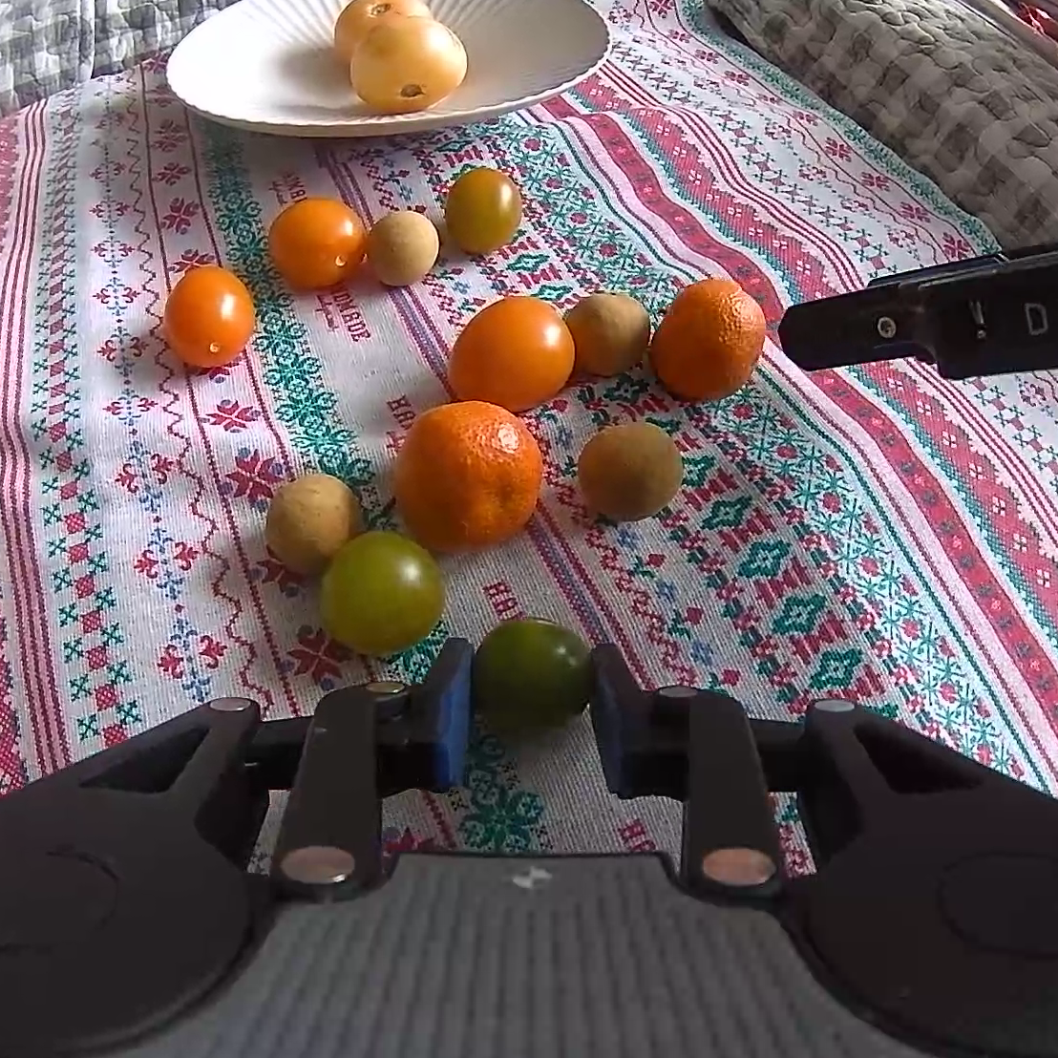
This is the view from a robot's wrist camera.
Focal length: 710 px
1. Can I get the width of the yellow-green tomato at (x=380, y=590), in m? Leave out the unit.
0.028
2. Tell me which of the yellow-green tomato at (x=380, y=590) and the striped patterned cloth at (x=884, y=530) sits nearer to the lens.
yellow-green tomato
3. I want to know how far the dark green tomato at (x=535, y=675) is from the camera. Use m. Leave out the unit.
0.143
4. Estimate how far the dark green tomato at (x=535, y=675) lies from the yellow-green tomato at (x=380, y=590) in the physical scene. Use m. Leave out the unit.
0.040
